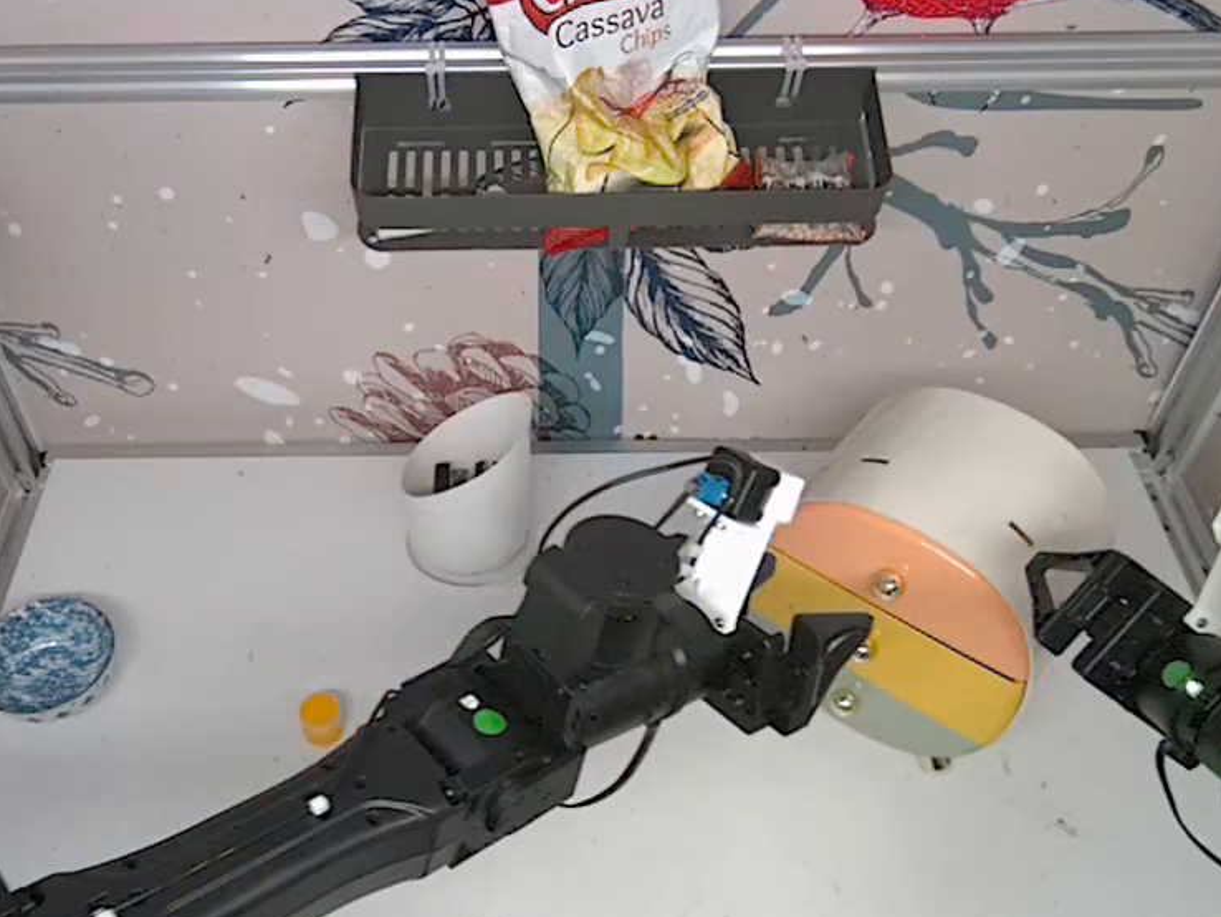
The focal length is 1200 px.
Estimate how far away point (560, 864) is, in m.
0.938
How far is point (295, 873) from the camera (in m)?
0.494
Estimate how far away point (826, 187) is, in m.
0.903
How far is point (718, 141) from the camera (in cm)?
89.7
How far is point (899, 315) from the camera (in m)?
1.180
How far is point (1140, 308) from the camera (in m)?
1.183
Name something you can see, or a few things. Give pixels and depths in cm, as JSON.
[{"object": "blue patterned bowl", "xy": [45, 657], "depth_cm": 104.8}, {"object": "white utensil holder cup", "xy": [467, 467], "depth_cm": 110.8}]
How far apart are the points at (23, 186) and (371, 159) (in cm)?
33.5
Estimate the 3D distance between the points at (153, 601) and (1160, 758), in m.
0.819
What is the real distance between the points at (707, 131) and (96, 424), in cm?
70.2
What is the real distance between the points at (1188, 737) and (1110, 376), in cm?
70.9
